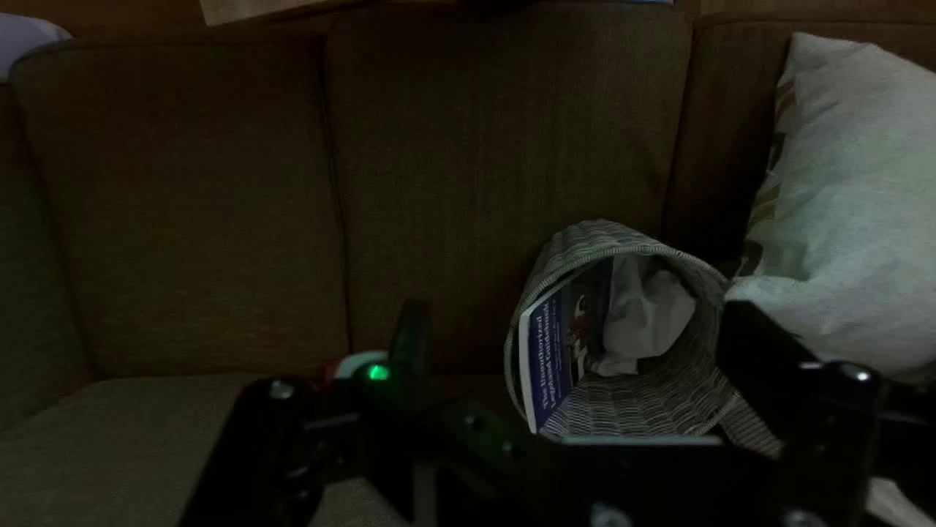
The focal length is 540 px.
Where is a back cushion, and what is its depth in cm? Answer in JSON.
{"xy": [505, 110], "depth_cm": 79.9}
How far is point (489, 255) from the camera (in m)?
0.869
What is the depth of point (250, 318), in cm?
96.1
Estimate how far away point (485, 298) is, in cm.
89.4
